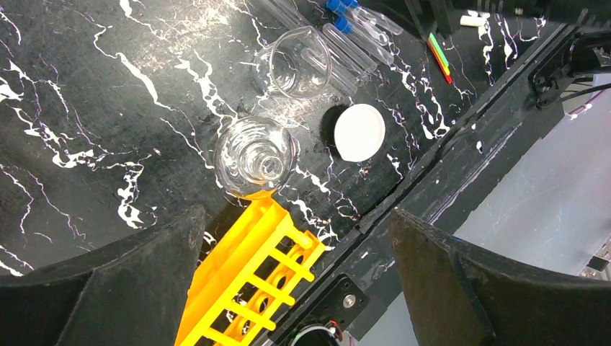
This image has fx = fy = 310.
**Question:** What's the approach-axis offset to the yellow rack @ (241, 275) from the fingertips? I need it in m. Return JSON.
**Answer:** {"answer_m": 0.027}

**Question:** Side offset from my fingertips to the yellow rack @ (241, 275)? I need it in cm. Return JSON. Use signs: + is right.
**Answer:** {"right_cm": -4.9}

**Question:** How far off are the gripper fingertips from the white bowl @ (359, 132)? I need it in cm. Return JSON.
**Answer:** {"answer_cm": 22.6}

